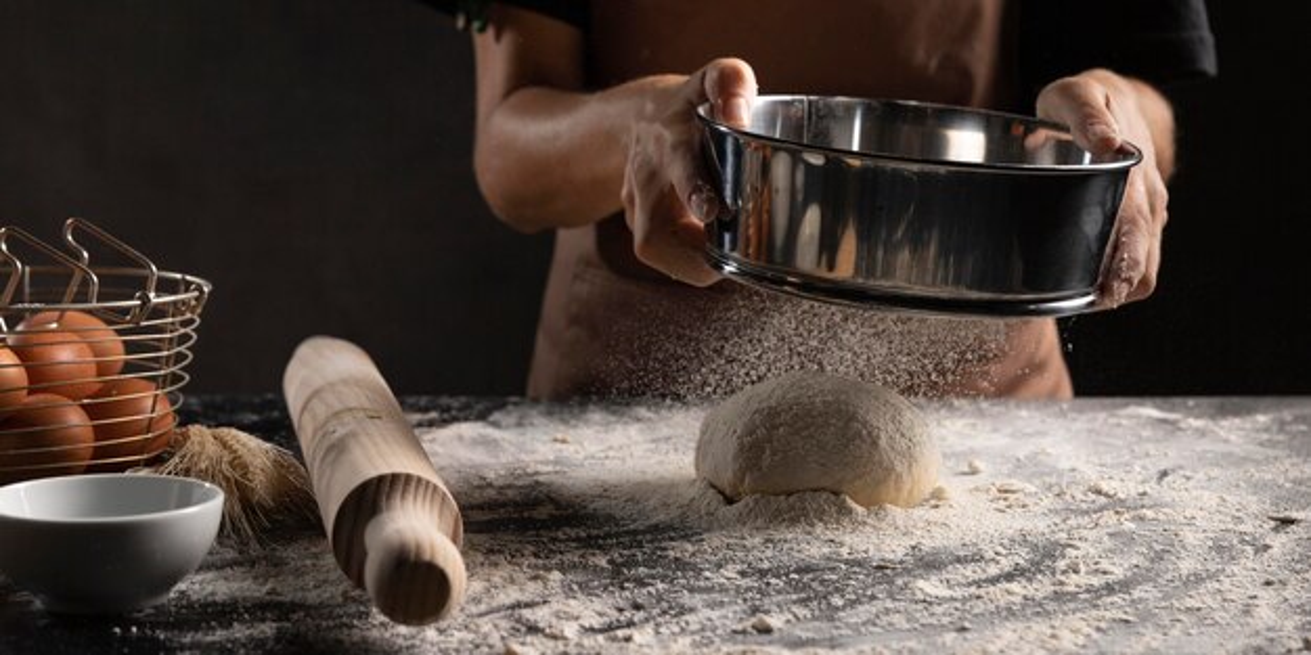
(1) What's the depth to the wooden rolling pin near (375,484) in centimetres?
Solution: about 127 cm
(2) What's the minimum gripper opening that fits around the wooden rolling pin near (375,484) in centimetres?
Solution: about 6 cm
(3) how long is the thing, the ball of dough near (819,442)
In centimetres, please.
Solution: about 13 cm
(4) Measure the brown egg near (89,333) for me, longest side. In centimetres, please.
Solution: about 6 cm
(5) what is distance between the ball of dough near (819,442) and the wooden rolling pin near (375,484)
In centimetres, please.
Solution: about 27 cm
